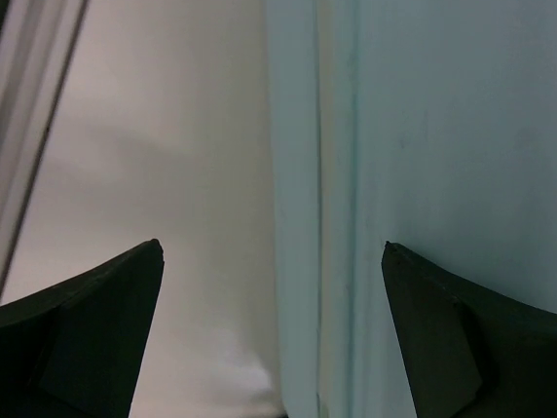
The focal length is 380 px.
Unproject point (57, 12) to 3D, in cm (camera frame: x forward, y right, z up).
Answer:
(25.3, -14.5, 13.0)

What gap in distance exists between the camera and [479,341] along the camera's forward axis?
74 mm

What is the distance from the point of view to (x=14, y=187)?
260 millimetres

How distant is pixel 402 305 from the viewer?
0.406ft

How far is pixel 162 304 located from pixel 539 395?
280 millimetres

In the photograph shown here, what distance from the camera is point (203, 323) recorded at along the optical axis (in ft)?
1.029

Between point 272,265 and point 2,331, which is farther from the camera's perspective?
point 272,265

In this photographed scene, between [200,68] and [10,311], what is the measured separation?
0.780 feet

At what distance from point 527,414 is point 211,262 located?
263 mm

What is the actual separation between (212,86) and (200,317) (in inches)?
7.18

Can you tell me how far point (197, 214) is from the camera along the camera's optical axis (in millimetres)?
300

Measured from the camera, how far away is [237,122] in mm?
298

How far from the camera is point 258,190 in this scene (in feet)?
1.023

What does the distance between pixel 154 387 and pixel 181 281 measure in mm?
90

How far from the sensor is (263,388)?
34.0cm

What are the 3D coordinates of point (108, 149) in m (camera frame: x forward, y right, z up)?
(0.274, -0.121, 0.042)

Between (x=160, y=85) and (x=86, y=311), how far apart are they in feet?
0.722

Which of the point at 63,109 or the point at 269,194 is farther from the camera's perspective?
the point at 269,194

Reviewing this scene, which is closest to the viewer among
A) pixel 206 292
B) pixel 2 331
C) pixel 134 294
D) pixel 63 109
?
pixel 2 331

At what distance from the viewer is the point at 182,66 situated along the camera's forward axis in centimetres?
28.0

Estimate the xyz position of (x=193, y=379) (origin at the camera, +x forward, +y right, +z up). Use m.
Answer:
(0.318, -0.070, -0.141)

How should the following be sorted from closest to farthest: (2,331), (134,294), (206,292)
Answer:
(2,331) → (134,294) → (206,292)

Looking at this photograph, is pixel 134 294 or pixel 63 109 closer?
pixel 134 294
